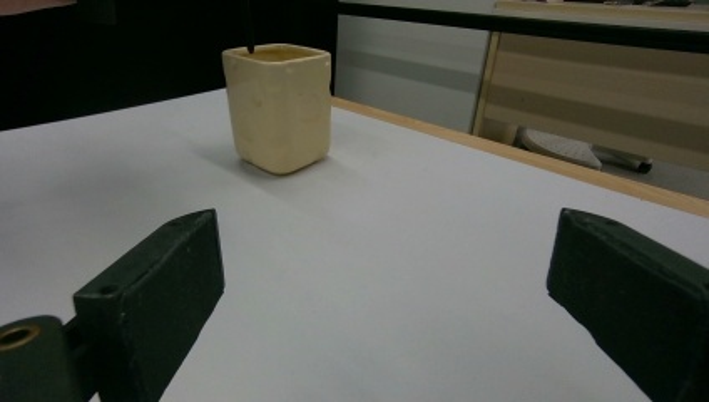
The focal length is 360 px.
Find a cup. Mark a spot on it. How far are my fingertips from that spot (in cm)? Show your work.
Where the fingertips would meet: pixel (382, 221), depth ≈ 11.2 cm
Cup: pixel (276, 77), depth ≈ 30.6 cm
Ahead = object depth − fingertip depth = 30.6 − 11.2 = 19.4 cm
Right of the fingertips ≈ -7.4 cm
Down from the fingertips ≈ -11.0 cm
Straight-line distance = √(ahead² + right² + down²) = √(19.4² + (-7.4)² + (-11.0)²) = 23.5 cm
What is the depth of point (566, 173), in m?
0.439
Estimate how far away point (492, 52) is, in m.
1.380
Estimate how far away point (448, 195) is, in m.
0.340
